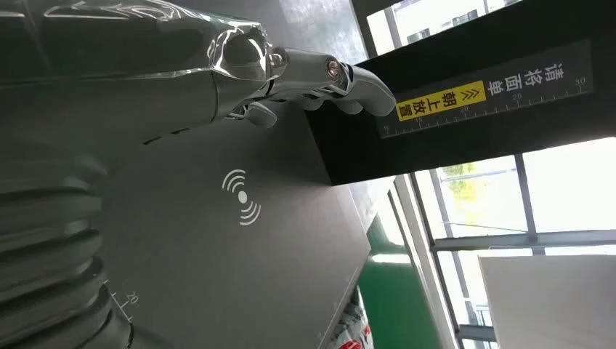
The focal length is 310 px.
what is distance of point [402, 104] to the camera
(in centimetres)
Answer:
~32.2 centimetres.
